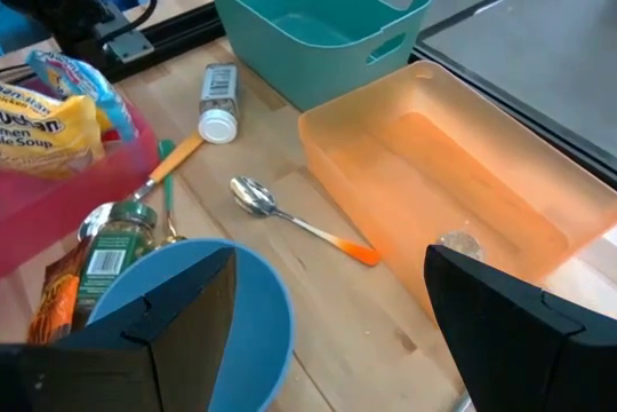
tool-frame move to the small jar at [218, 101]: left 0.113 metres, up 0.012 metres, forward 0.360 metres
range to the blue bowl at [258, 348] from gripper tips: 0.219 metres
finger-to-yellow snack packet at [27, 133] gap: 0.356 metres
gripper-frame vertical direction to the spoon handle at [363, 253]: down
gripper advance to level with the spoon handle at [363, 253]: 0.227 metres
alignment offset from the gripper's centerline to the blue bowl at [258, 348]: left 0.048 metres, down 0.159 metres
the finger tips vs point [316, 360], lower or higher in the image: higher
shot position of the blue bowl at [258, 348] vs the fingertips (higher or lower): lower
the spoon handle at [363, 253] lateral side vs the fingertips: right
